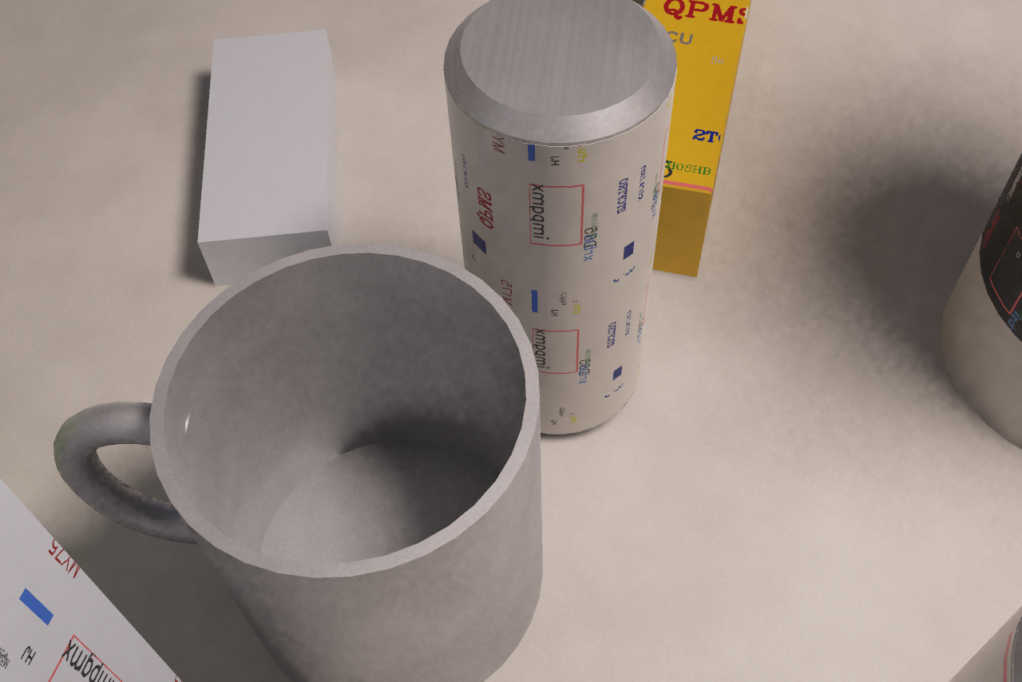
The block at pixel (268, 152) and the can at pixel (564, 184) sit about 17.1 centimeters from each other.
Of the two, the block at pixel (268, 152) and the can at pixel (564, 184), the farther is the block.
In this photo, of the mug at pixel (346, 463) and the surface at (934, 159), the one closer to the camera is the mug at pixel (346, 463).
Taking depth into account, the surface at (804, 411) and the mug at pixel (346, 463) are 14.4 centimeters apart.
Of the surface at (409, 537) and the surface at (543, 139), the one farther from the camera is the surface at (409, 537).
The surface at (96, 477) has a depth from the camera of 27.9 centimeters.
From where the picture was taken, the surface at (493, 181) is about 25.3 centimeters away.
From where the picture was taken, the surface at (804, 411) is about 34.6 centimeters away.
